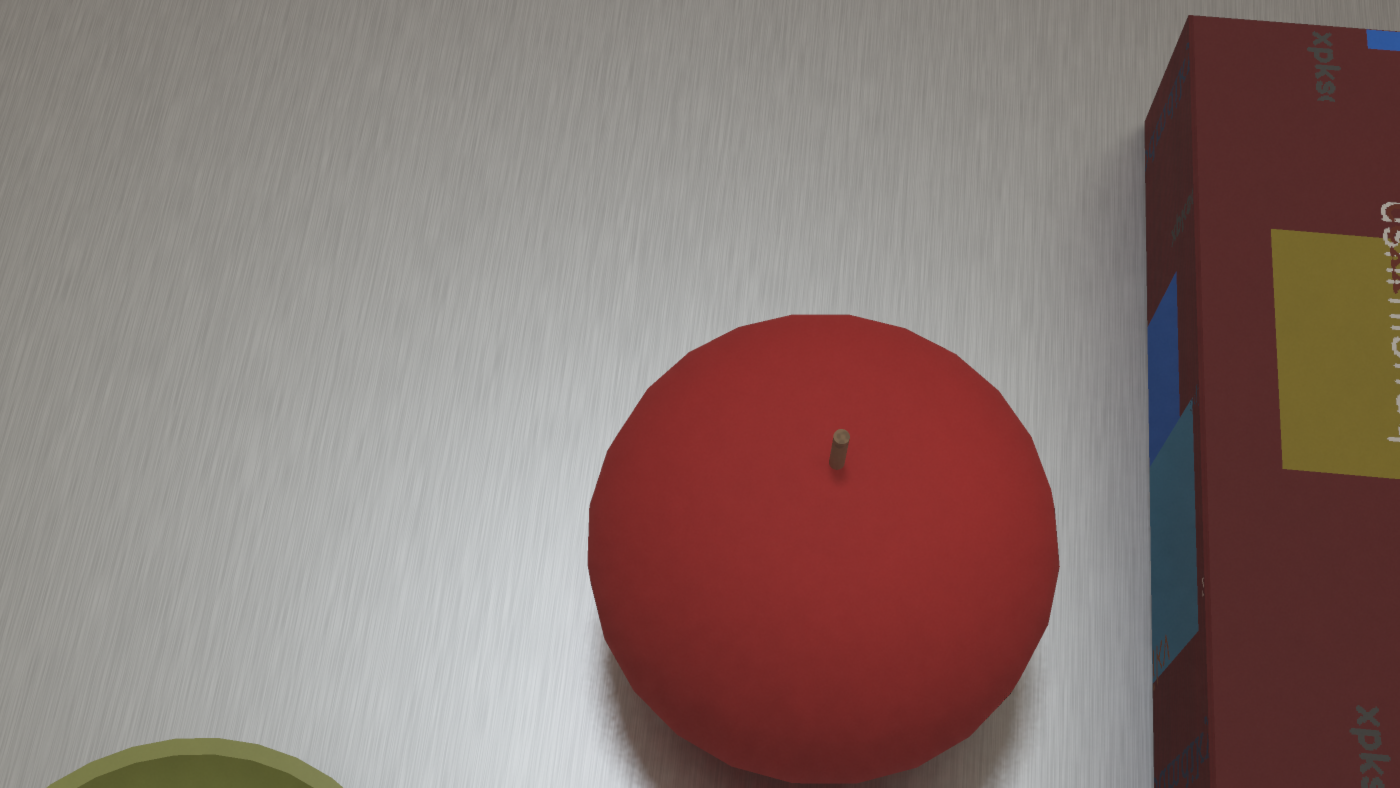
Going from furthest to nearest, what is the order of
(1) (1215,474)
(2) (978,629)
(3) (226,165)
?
(3) (226,165) → (1) (1215,474) → (2) (978,629)

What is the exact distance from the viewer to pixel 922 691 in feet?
0.914

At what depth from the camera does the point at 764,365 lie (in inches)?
11.41

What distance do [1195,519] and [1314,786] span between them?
0.168ft

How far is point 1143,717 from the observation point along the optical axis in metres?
0.337

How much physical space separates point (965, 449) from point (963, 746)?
0.078m

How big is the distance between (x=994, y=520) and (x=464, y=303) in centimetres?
14.1

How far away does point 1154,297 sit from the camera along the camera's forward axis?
1.207 ft

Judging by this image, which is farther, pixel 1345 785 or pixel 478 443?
pixel 478 443

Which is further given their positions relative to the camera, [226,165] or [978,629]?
[226,165]

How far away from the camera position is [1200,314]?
0.329 m

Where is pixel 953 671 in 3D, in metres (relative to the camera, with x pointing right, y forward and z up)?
(0.040, 0.279, -0.044)

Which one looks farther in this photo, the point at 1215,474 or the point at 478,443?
the point at 478,443

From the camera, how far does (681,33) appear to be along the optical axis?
405mm

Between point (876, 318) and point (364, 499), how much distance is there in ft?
0.373

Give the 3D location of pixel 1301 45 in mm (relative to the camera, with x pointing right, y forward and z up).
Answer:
(122, 355, 71)

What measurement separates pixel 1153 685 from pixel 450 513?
0.143 meters

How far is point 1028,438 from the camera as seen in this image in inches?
11.86

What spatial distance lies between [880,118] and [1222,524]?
13.1 cm

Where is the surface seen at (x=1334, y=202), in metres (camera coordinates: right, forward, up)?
(0.123, 0.339, 0.037)

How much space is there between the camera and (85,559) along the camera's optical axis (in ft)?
1.150

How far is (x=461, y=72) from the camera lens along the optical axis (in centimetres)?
40.0

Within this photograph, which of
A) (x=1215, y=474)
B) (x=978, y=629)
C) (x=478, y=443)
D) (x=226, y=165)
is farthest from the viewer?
(x=226, y=165)
